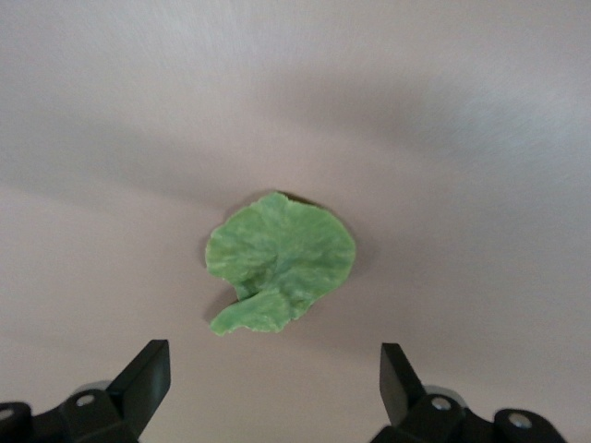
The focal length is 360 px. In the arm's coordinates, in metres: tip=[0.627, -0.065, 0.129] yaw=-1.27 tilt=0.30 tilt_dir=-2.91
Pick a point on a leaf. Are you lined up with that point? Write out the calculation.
Leaf: at (283, 251)
Spot straight below the gripper: (288, 242)
Gap right in the picture ≈ -0.004 m
Gap up in the picture ≈ -0.008 m
Picture right, in the arm's axes = (cos(yaw), sin(yaw)) = (cos(-1.27), sin(-1.27)) = (0.296, -0.955)
Picture up, in the arm's axes = (-sin(yaw), cos(yaw)) = (0.955, 0.296)
Move = gap right · picture right + gap up · picture up = -0.004 · (0.296, -0.955) + (-0.008) · (0.955, 0.296) = (-0.009, 0.001) m
New position = tip + move = (0.627, -0.065) + (-0.009, 0.001) = (0.618, -0.064) m
Distance to move = √((-0.009)² + 0.001²) = 0.009 m
Lined up (within 0.02 m)? 0.009 < 0.02, so yes
